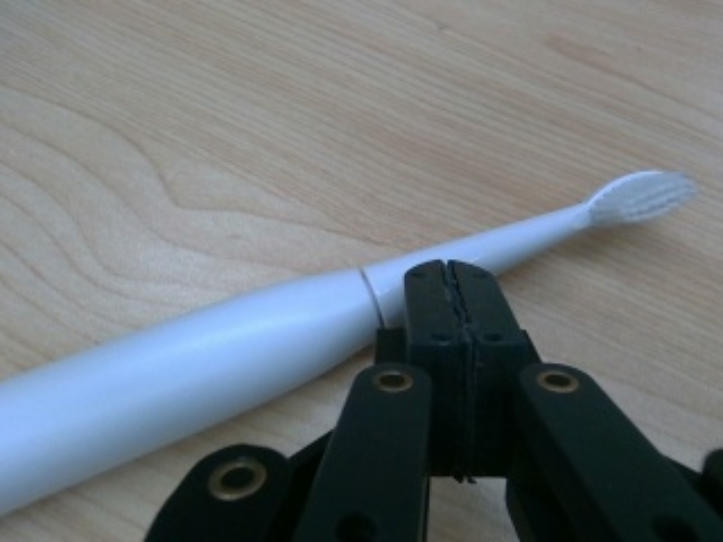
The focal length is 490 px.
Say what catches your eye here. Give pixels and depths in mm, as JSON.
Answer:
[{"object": "white electric toothbrush", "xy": [265, 328], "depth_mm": 108}]

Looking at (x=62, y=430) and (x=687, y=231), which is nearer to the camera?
(x=62, y=430)

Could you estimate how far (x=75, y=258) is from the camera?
13.6 cm

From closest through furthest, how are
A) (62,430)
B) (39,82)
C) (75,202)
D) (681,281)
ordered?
1. (62,430)
2. (681,281)
3. (75,202)
4. (39,82)

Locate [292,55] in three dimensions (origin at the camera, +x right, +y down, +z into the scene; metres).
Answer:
(-0.022, -0.070, 0.162)

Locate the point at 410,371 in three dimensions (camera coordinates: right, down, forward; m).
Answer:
(0.007, 0.015, 0.073)

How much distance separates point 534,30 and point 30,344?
0.174 m

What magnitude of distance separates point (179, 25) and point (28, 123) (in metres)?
0.057

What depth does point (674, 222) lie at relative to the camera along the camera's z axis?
0.417 ft

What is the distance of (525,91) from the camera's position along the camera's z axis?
0.489ft

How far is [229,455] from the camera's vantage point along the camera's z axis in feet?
0.203

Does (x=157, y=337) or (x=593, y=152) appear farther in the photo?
(x=593, y=152)

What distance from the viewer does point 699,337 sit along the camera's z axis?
11.4cm

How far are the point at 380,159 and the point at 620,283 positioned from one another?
7.4 cm

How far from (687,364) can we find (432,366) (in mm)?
77

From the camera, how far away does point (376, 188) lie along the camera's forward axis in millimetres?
138

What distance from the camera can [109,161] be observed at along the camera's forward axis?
0.149 meters

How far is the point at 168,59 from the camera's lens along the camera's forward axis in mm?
165
